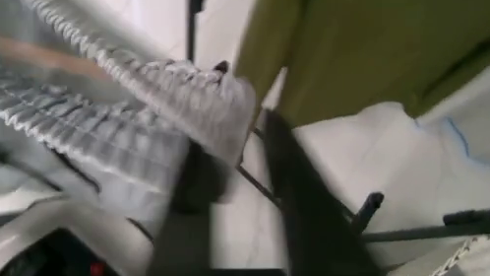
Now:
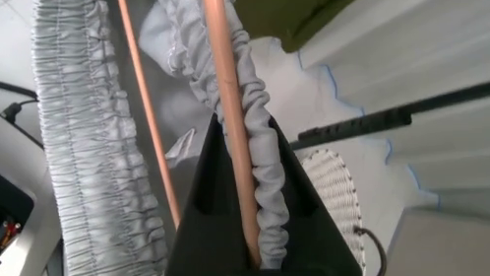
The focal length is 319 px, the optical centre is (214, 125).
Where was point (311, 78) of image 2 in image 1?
[432, 136]
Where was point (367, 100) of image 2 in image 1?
out of view
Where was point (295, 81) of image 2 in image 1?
[412, 141]
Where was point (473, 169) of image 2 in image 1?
out of view
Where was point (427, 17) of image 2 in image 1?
out of view
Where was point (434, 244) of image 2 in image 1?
out of view
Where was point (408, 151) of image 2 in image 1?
out of view
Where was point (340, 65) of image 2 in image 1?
[469, 118]
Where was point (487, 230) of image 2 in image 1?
out of view
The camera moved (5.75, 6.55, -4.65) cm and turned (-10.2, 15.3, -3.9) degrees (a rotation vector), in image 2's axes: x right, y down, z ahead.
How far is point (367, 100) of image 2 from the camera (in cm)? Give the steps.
In image 1: out of view, so can't triangulate
Depth by eye ≈ 140.3 cm
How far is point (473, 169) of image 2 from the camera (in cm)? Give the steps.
In image 1: out of view, so can't triangulate
Depth by eye ≈ 136.2 cm
